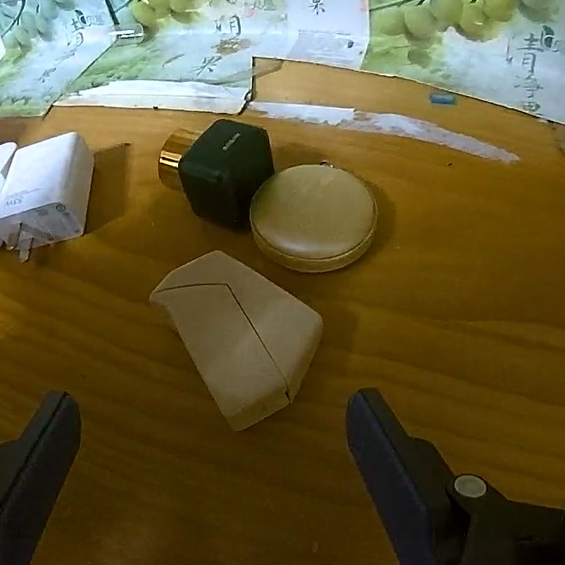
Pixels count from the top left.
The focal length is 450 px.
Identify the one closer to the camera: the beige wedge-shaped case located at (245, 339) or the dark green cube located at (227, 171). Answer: It's the beige wedge-shaped case.
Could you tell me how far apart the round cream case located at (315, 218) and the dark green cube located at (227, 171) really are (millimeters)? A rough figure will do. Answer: It's about 40 mm.
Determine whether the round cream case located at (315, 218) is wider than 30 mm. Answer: yes
